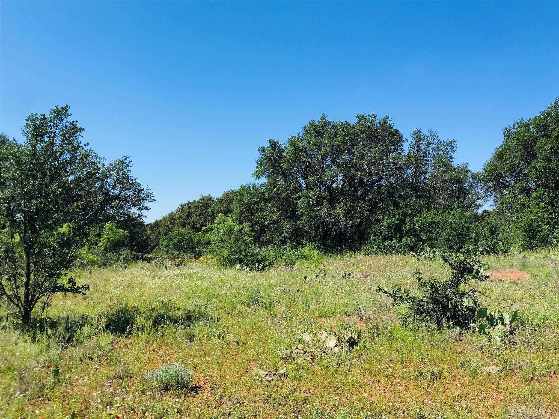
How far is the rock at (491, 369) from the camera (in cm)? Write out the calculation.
Endpoints: (482, 370), (499, 368)
Real size ≈ 28.8 cm
Size in the image = √((499 - 482)² + (370 - 368)²) = 17 px
Focal length ≈ 270 px
Depth = focal length · real size / size in the image = 270 · 28.8 / 17 = 457.4 cm
